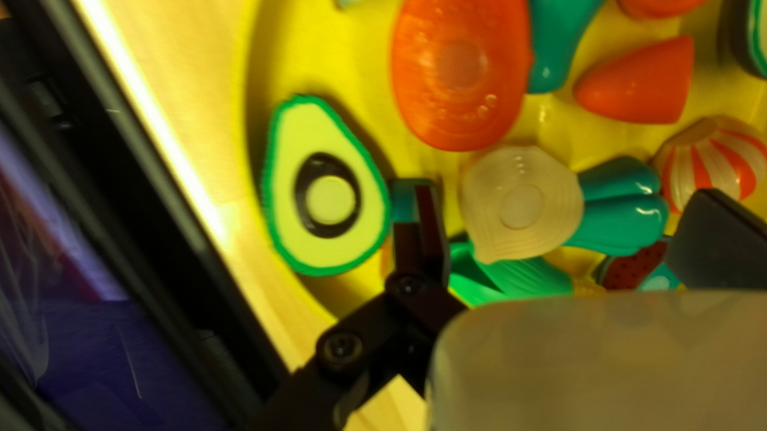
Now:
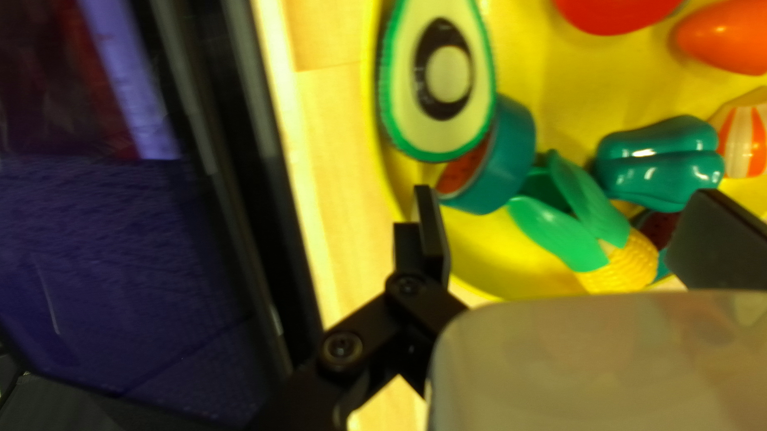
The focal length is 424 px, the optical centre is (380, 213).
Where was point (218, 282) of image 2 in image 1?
[191, 387]
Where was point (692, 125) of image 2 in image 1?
[625, 175]
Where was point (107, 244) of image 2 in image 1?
[108, 359]
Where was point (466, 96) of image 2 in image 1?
[355, 212]
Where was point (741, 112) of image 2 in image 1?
[681, 151]
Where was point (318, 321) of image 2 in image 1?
hidden
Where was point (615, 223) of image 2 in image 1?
[551, 284]
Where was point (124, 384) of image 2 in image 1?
out of view
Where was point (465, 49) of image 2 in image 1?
[344, 173]
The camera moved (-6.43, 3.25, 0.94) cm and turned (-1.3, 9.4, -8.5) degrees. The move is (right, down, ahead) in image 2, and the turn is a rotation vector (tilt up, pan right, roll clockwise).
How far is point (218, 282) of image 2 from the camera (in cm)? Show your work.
Same point in image 1: (191, 387)
Lens distortion: small
With the camera's turn undone = (191, 387) rotated by (1.3, -9.4, 8.5) degrees = (76, 355)
Parallax in x = 76 − 218 = -142 px
Pixels from centre = 76 − 380 = -304 px
Depth = (focal length × move right − pixels from centre × move ahead) / parallax = (424 × (-6.43) − (-304) × 0.94) / (-142) = (-2726.32 − (-285.76)) / (-142) = -2440.56 / (-142) = 17.2 cm
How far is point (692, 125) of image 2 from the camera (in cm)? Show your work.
Same point in image 1: (625, 175)
Lens distortion: small
With the camera's turn undone = (625, 175) rotated by (1.3, -9.4, 8.5) degrees = (543, 198)
Parallax in x = 543 − 692 = -149 px
Pixels from centre = 543 − 380 = 163 px
Depth = (focal length × move right − pixels from centre × move ahead) / parallax = (424 × (-6.43) − 163 × 0.94) / (-149) = (-2726.32 − 153.22) / (-149) = -2879.54 / (-149) = 19.3 cm
